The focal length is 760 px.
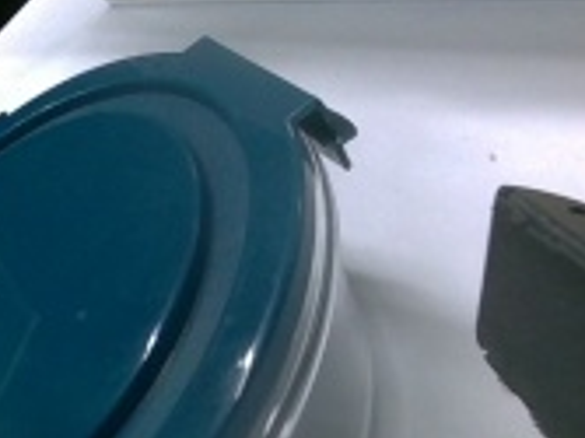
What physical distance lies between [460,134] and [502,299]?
0.394ft

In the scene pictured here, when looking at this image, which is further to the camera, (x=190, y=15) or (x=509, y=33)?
(x=190, y=15)

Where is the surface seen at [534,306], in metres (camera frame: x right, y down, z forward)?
(0.027, 0.010, 0.094)

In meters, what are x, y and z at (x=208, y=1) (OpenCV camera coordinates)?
(-0.039, -0.099, 0.341)

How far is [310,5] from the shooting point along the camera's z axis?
29.5cm

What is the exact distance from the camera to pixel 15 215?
172 millimetres

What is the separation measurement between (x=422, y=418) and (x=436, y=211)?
5.6 cm

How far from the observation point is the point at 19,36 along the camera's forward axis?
1.477 ft

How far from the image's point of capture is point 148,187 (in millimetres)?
157

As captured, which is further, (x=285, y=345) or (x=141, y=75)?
(x=141, y=75)

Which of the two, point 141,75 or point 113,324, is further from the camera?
point 141,75

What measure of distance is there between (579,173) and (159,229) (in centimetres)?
10.1

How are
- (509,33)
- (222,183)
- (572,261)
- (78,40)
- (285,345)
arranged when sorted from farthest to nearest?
(78,40)
(509,33)
(222,183)
(285,345)
(572,261)

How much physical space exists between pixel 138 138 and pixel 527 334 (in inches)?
3.94

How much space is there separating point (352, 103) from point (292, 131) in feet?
0.318

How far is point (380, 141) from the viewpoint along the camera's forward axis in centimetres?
22.9

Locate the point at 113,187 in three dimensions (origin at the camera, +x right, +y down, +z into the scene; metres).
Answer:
(-0.039, -0.007, 0.163)

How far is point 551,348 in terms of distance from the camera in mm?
92

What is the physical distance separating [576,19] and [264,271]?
137 millimetres

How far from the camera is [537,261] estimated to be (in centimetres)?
9.3

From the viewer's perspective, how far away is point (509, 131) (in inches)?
8.19

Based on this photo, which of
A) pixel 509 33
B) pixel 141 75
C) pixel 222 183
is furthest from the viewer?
pixel 509 33

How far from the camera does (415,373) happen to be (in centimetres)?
17.7
